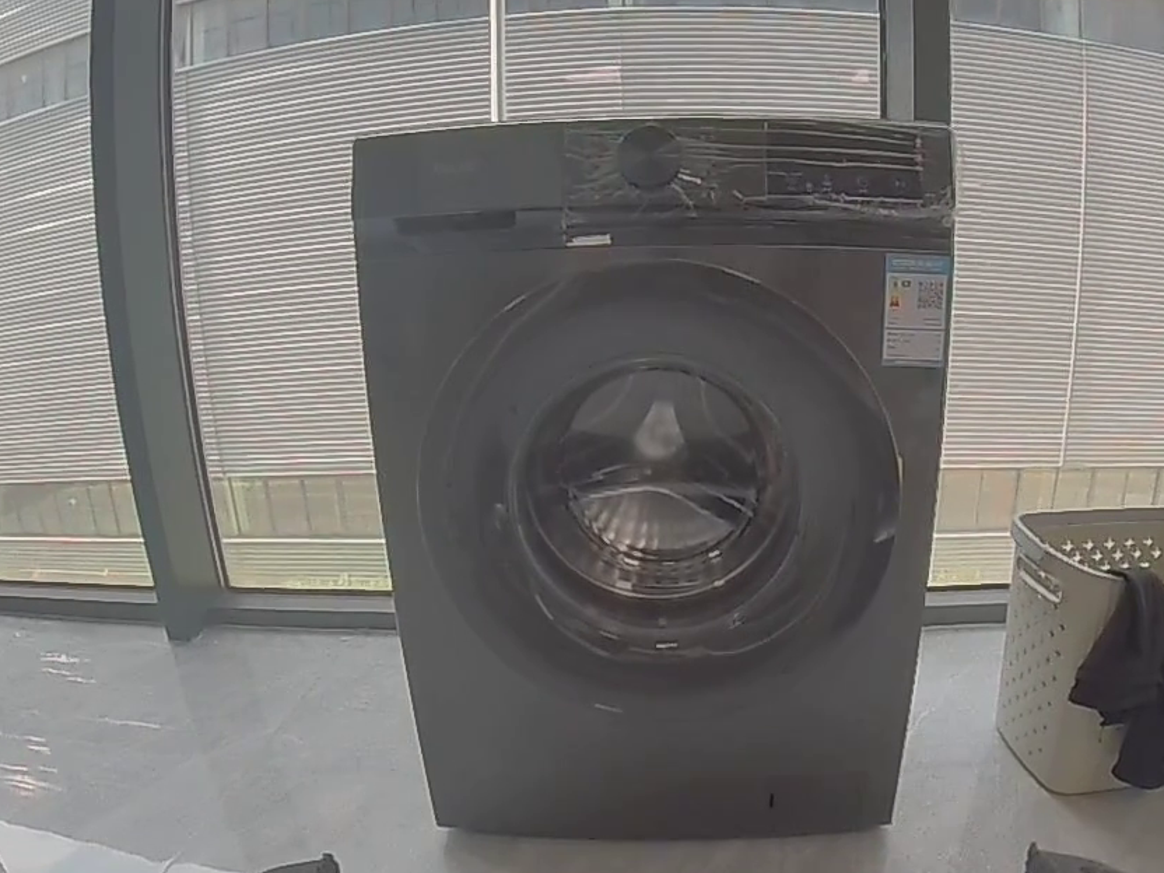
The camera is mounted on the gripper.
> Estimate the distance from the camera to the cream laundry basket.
By my estimate, the cream laundry basket is 920 mm from the camera.
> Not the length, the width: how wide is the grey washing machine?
The real-world width of the grey washing machine is close to 569 mm.
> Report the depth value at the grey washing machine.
From the viewpoint of this photo, the grey washing machine is 681 mm away.
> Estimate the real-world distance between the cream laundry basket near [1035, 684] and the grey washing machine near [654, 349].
distance from the cream laundry basket near [1035, 684] to the grey washing machine near [654, 349] is roughly 696 mm
